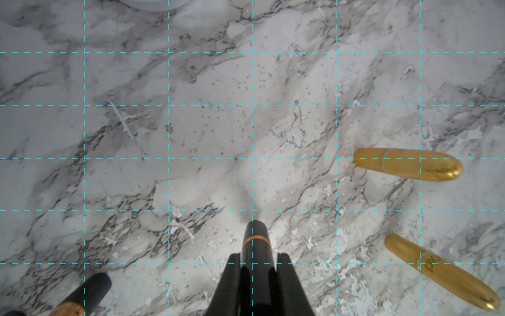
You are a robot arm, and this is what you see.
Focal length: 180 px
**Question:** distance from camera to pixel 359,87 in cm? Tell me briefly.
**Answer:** Pixel 359,87 has a depth from the camera of 16.1 cm.

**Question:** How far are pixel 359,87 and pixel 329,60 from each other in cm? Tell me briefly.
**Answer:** The straight-line distance between pixel 359,87 and pixel 329,60 is 3.6 cm.

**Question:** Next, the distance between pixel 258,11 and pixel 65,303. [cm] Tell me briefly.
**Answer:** Going straight from pixel 258,11 to pixel 65,303 covers 24.0 cm.

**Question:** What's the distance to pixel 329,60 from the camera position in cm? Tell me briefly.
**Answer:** Measured from the camera, pixel 329,60 is 15.4 cm away.

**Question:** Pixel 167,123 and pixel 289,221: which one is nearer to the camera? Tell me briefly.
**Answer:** Comparing pixel 167,123 and pixel 289,221, the smaller distance from the camera belongs to pixel 167,123.

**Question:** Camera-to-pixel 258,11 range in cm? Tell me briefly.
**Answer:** Relative to the camera, pixel 258,11 sits at a depth of 14.1 cm.

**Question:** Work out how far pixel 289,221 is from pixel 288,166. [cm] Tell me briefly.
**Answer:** A straight line from pixel 289,221 to pixel 288,166 would be 4.8 cm long.

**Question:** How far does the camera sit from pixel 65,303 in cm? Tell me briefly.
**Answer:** From the lens, pixel 65,303 is about 11.7 cm away.

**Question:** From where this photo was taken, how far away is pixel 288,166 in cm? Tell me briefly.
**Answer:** Pixel 288,166 is at a depth of 15.8 cm.

